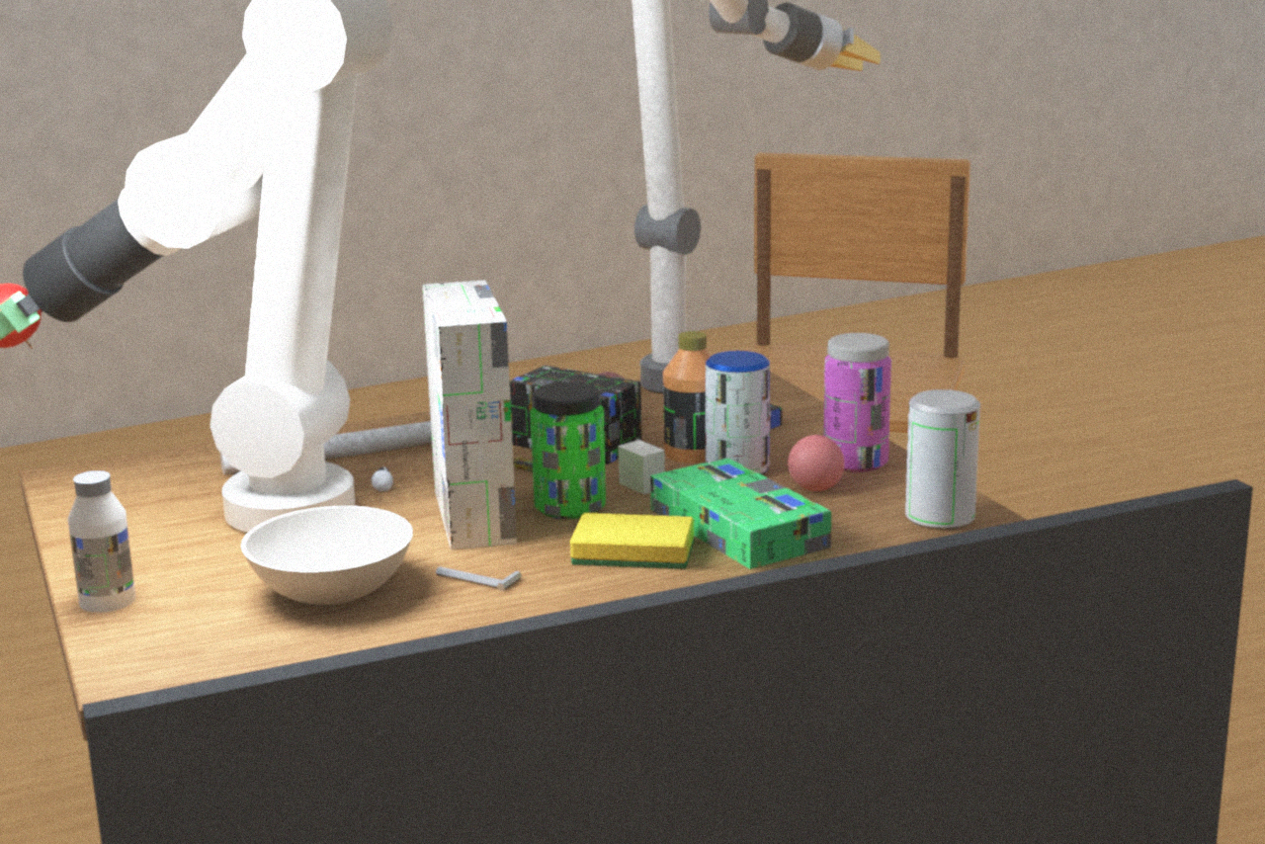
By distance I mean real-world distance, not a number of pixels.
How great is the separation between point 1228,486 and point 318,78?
83.9cm

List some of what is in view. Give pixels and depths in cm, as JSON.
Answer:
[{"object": "can", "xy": [738, 409], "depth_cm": 176.0}]

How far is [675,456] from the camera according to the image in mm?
1844

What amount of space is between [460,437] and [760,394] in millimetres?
337

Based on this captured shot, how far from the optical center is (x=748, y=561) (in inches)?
61.87

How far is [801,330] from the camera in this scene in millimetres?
5306

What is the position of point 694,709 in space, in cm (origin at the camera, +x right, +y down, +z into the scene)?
(4.4, 20.5, 124.0)

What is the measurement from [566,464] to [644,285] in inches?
139.84

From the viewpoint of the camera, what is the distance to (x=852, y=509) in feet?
5.598

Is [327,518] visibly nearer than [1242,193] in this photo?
Yes

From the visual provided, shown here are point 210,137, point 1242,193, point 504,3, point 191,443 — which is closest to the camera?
point 210,137

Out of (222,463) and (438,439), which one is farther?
(222,463)

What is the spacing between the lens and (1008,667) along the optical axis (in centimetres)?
134.5

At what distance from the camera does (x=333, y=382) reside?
170.2 centimetres

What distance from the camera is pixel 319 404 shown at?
65.64 inches

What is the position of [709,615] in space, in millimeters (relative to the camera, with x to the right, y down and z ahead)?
(54, 136, 1221)

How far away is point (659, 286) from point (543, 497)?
0.432 metres

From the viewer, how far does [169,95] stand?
4380 millimetres
